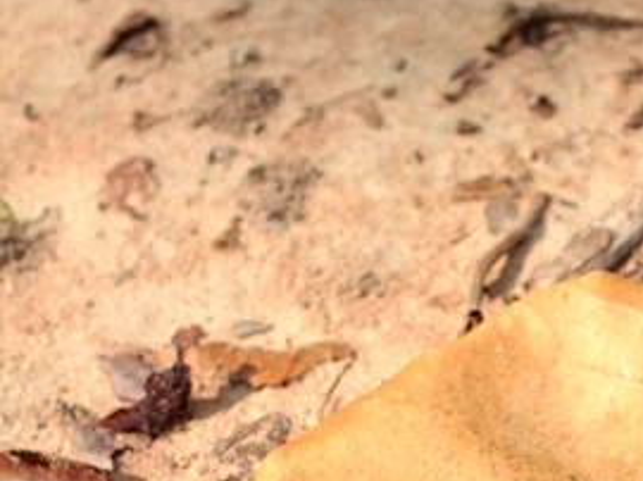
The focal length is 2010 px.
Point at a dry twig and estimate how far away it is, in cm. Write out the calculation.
Location: (501, 253)
Edge pixels: (463, 329), (544, 194)
Span in pixels = sqrt((544 - 463)^2 + (329 - 194)^2) = 157 px
True span ≈ 3.5 cm
Distance = focal length * true span / span in pixels = 2010 * 3.5 / 157 = 44.8 cm
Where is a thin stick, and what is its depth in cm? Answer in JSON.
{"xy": [639, 213], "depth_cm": 44.0}
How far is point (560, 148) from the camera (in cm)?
46.5
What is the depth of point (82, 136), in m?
0.49
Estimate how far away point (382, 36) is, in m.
0.51
